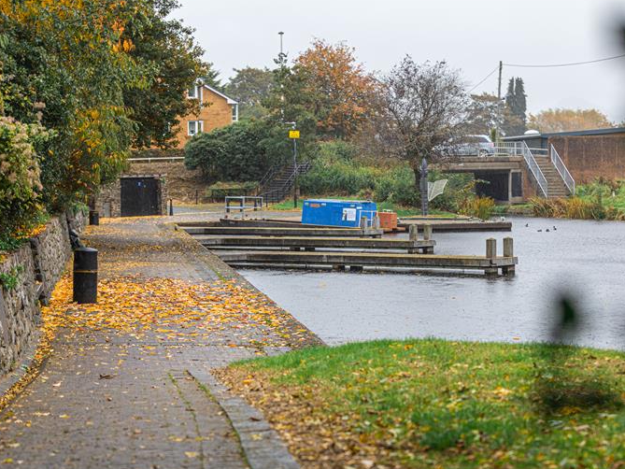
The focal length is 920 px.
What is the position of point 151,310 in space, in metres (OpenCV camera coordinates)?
(-2.57, 1.22, 14.70)

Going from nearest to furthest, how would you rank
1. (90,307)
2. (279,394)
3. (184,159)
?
(279,394), (90,307), (184,159)

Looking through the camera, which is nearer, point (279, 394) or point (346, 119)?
point (279, 394)

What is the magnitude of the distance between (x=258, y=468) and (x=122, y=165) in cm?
1917

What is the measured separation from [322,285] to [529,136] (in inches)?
1965

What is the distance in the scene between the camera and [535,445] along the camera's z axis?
5.39 metres

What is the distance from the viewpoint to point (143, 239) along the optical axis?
100 feet

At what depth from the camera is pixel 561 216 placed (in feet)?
176

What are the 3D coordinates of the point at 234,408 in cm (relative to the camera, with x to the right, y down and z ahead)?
(-64, 145, 764)

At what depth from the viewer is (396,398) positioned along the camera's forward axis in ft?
23.7

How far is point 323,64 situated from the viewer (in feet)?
233

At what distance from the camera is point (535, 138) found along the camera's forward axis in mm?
69715

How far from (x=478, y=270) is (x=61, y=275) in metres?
12.3

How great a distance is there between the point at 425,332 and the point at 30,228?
23.2 feet

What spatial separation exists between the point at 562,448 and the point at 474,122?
5322 centimetres

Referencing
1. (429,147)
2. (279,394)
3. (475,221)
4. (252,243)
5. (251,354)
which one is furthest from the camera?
(429,147)

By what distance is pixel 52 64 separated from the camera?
1882 centimetres

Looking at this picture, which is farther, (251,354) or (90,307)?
(90,307)

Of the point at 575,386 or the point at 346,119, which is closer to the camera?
the point at 575,386

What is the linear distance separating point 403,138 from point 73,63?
32865 millimetres

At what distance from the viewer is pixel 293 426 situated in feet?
22.5

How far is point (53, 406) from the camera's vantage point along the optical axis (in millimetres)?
8138

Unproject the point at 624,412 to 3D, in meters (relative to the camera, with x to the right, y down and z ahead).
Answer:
(1.03, 0.59, 3.04)
